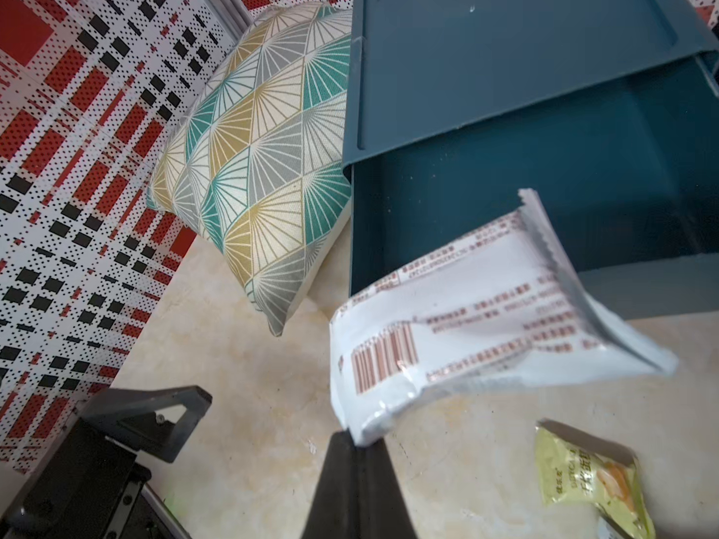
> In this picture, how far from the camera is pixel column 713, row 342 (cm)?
The depth is 28.1 cm.
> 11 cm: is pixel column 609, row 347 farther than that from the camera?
Nope
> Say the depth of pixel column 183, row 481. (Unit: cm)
Pixel column 183, row 481 sits about 43.1 cm away.
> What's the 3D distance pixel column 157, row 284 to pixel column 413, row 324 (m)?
It's about 0.718 m.
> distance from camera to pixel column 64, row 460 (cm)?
About 18.8 cm.
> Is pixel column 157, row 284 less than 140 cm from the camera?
Yep
